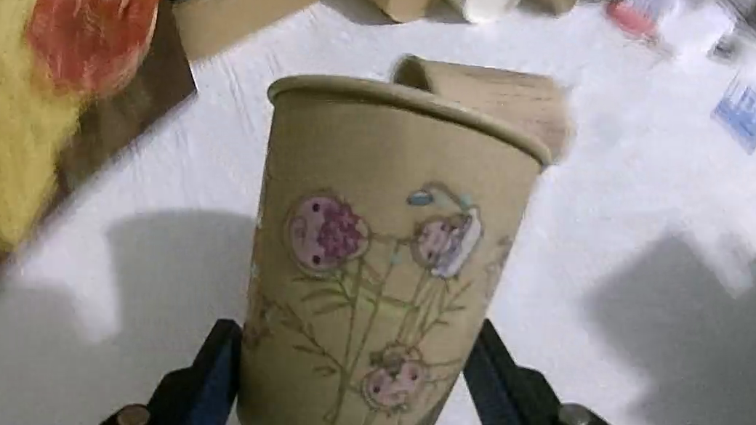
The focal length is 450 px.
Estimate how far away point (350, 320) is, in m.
0.08
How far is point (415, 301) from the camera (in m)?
0.08
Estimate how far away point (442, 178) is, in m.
0.08
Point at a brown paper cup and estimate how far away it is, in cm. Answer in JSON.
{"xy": [393, 194], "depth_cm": 7.9}
